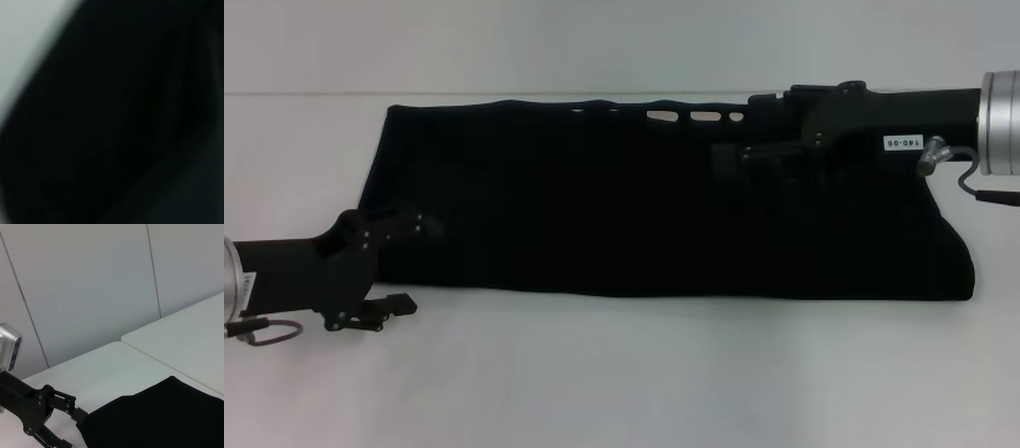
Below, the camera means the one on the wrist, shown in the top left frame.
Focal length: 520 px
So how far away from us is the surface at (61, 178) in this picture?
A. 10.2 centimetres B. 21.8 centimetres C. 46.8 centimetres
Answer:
B.
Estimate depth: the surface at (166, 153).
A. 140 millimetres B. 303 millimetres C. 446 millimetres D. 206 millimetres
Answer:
B.
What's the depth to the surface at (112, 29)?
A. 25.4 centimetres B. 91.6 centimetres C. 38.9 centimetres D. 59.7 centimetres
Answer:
A.
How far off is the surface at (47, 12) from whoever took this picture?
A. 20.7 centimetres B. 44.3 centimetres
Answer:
A.
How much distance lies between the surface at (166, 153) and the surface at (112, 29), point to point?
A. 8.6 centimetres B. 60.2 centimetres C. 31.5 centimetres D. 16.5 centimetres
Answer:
A.
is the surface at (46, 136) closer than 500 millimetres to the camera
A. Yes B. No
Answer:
A.
